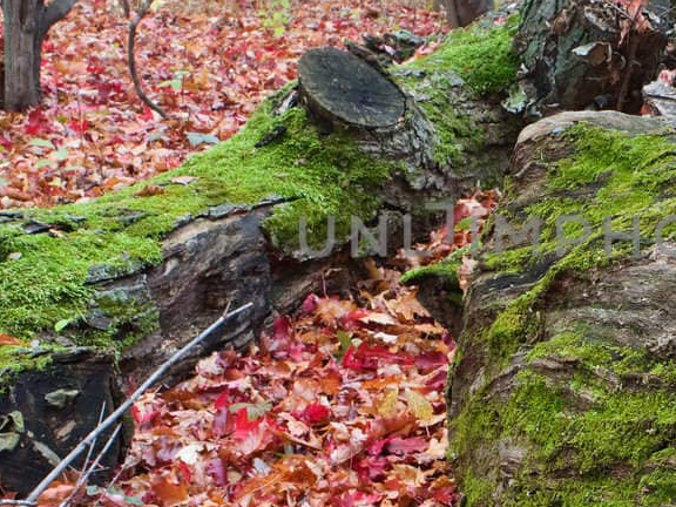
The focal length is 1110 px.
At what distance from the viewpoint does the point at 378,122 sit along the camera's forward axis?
215 inches

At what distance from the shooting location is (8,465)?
11.9 feet

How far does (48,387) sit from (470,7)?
7.30 metres

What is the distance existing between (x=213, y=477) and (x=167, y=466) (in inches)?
6.1

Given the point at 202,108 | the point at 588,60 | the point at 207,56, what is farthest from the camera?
the point at 207,56

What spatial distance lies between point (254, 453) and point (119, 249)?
94 centimetres

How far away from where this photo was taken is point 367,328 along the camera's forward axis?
201 inches

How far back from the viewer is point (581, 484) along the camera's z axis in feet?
8.22

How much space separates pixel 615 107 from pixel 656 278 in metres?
3.61

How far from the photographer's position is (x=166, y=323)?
14.9ft

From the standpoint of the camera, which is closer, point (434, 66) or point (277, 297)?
point (277, 297)

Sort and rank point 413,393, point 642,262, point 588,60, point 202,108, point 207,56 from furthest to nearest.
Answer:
1. point 207,56
2. point 202,108
3. point 588,60
4. point 413,393
5. point 642,262

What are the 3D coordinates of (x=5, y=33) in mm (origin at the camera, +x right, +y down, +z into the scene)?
(-2388, -1632, 8861)

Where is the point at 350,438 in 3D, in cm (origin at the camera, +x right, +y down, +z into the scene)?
(6, 68, 419)

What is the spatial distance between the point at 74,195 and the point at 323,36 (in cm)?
577

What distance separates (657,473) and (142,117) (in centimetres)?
714

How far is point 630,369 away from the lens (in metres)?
2.58

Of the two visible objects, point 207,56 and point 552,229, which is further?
point 207,56

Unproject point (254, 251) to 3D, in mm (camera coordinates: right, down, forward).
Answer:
(-332, -9, 4852)

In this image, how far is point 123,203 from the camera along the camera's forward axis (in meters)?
4.76

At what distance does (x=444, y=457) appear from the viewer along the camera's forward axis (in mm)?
3977

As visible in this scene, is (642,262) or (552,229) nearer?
(642,262)

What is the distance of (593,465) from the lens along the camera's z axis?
2.50 metres
